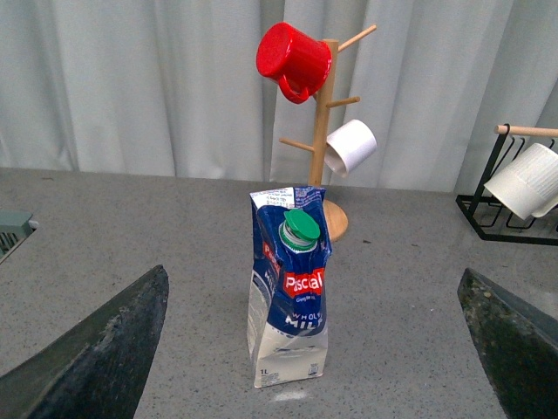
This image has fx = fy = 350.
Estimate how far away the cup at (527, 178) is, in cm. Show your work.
Actual span ≈ 9.8 cm
Edge pixels: (513, 161), (552, 208)
Apparent span = sqrt((552 - 513)^2 + (208 - 161)^2) = 61 px
Distance = focal length * actual span / apparent span = 350 * 9.8 / 61 = 56.2 cm
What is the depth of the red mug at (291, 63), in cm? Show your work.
Actual span ≈ 9.1 cm
Edge pixels: (259, 47), (324, 80)
Apparent span = sqrt((324 - 259)^2 + (80 - 47)^2) = 73 px
Distance = focal length * actual span / apparent span = 350 * 9.1 / 73 = 43.6 cm
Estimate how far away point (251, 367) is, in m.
0.377
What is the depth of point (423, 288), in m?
0.495
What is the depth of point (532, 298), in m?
0.491
